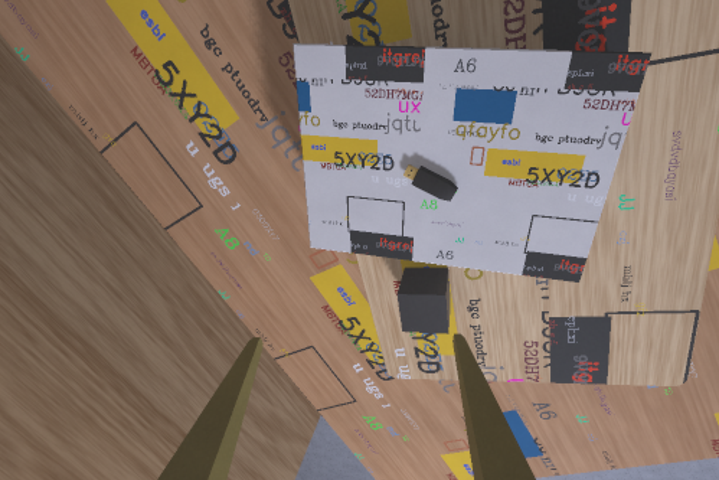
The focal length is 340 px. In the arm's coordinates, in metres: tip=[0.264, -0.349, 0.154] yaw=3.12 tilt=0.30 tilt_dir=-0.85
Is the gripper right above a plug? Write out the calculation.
Plug: pixel (431, 182)
Going straight down, the gripper lands at: (414, 189)
Gap right in the picture: about 0.012 m
Gap up in the picture: about 0.008 m
Picture right, in the arm's axes = (cos(yaw), sin(yaw)) = (cos(3.12), sin(3.12)) = (-1.000, 0.022)
Picture up, in the arm's axes = (-sin(yaw), cos(yaw)) = (-0.022, -1.000)
Move = gap right * picture right + gap up * picture up = 0.012 * (-1.000, 0.022) + 0.008 * (-0.022, -1.000) = (-0.012, -0.008) m
Target = tip + move = (0.264, -0.349) + (-0.012, -0.008) = (0.252, -0.357) m
Distance to move = sqrt((-0.012)^2 + (-0.008)^2) = 0.014 m
Lined up (within 0.02 m)? 0.014 < 0.02, so yes
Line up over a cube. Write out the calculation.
Cube: pixel (424, 300)
Going straight down, the gripper lands at: (414, 189)
Gap right in the picture: about 0.007 m
Gap up in the picture: about -0.102 m
Picture right, in the arm's axes = (cos(yaw), sin(yaw)) = (cos(3.12), sin(3.12)) = (-1.000, 0.022)
Picture up, in the arm's axes = (-sin(yaw), cos(yaw)) = (-0.022, -1.000)
Move = gap right * picture right + gap up * picture up = 0.007 * (-1.000, 0.022) + (-0.102) * (-0.022, -1.000) = (-0.005, 0.102) m
Target = tip + move = (0.264, -0.349) + (-0.005, 0.102) = (0.259, -0.247) m
Distance to move = sqrt((-0.005)^2 + 0.102^2) = 0.102 m
Already lined up (within 0.02 m)? 0.102 >= 0.02, so no
